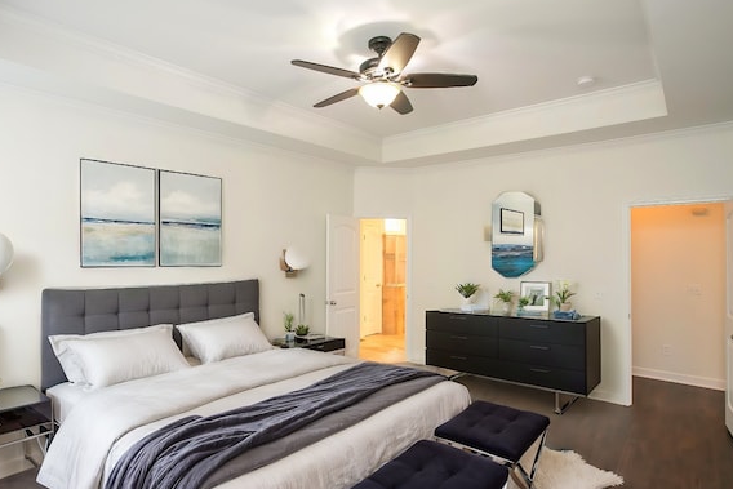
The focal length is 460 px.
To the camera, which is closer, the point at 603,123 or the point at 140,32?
the point at 140,32

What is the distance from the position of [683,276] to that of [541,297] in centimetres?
185

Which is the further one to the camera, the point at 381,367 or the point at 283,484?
the point at 381,367

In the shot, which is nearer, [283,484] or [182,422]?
[283,484]

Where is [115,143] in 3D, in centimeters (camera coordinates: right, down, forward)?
(-205, -82, 371)

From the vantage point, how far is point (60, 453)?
100 inches

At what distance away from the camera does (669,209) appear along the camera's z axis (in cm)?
559

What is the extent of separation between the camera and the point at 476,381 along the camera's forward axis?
214 inches

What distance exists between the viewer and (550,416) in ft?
14.3

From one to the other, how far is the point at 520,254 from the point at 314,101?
9.25 feet

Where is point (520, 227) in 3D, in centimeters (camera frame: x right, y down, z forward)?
(174, -19, 528)

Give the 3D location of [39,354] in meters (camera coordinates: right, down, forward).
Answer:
(-2.35, 0.79, 3.28)

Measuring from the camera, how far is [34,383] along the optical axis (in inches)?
128

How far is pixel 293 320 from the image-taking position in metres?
5.18

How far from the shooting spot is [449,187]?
588 cm

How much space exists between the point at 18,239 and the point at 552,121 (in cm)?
455

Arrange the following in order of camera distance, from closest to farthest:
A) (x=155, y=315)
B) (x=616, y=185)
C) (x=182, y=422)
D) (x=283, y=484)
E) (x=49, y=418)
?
(x=283, y=484) → (x=182, y=422) → (x=49, y=418) → (x=155, y=315) → (x=616, y=185)

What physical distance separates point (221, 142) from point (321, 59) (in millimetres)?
1567

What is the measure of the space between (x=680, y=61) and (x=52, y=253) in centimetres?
440

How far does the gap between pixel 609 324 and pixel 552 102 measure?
7.57 ft

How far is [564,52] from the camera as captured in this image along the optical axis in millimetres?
3299

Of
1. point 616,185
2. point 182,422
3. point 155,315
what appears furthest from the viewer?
point 616,185

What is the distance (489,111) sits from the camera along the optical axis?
4.62 m
